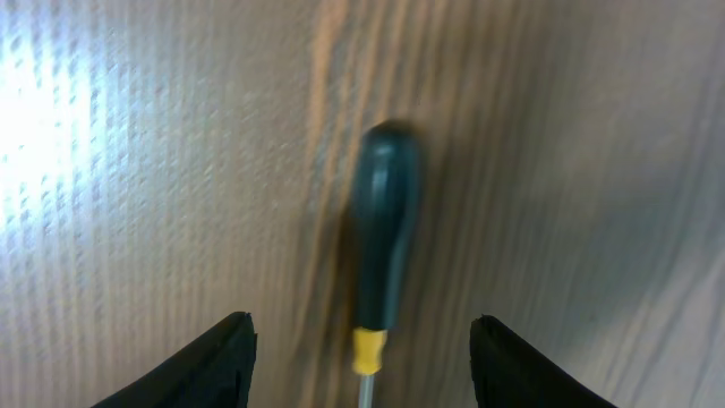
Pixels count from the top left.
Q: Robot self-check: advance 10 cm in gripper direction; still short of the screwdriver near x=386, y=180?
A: no
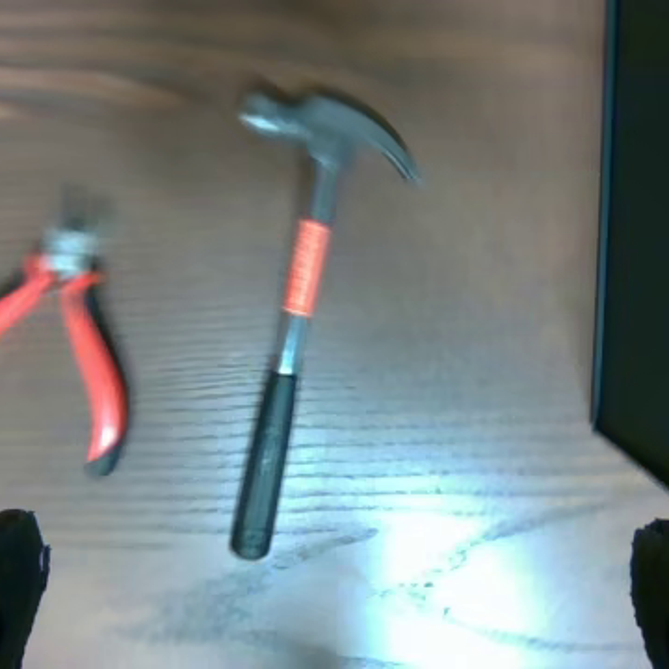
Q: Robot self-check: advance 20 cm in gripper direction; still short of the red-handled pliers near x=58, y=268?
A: no
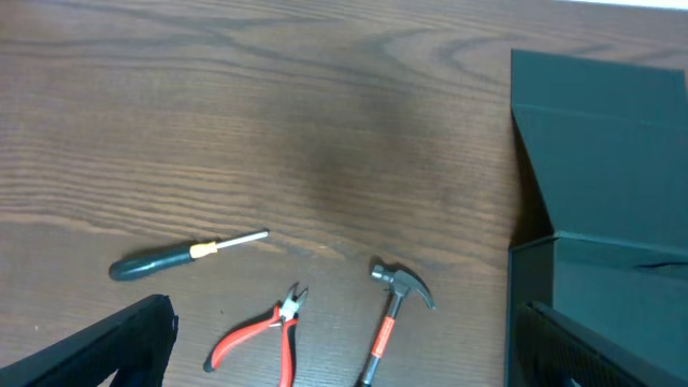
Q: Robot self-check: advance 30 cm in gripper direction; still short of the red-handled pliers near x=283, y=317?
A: no
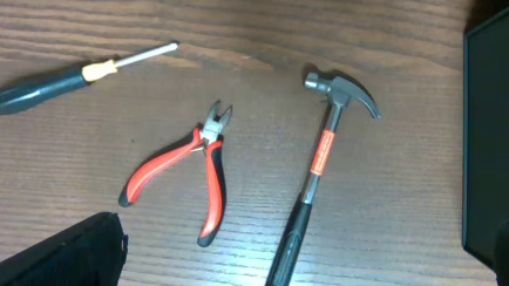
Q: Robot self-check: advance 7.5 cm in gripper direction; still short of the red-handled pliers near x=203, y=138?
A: yes
